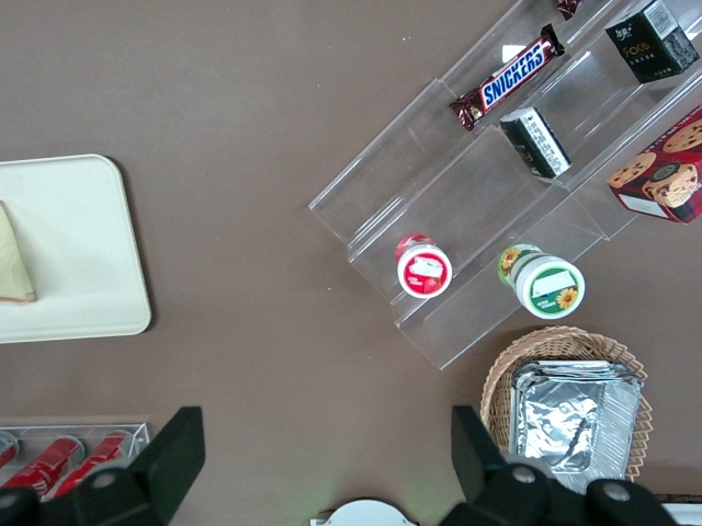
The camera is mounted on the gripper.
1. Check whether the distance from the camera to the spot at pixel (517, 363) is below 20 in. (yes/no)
No.
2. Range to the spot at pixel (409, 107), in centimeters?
~55.0 cm.
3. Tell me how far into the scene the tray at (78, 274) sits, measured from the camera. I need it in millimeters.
~625 mm.
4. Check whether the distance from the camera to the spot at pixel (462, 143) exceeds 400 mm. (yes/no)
Yes.
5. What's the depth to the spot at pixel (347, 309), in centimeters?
~62.9 cm.
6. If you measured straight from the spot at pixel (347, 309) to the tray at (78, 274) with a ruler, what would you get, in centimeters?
~38.6 cm.
